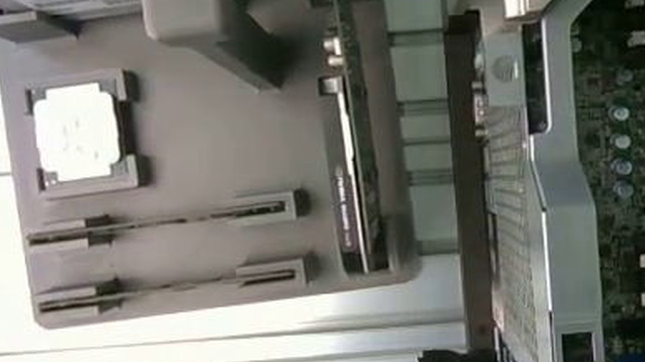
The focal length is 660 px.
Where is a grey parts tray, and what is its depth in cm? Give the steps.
Pixel: (213, 211)
Edge pixels: (11, 150), (394, 95)
Span in the image = sqrt((394 - 11)^2 + (150 - 95)^2) = 387 px
Physical span: about 21.4 cm
Distance from the camera = focal length * physical span / span in the image = 660 * 21.4 / 387 = 36.5 cm
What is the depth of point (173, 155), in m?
0.358
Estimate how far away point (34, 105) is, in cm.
34.9
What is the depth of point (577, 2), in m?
0.218
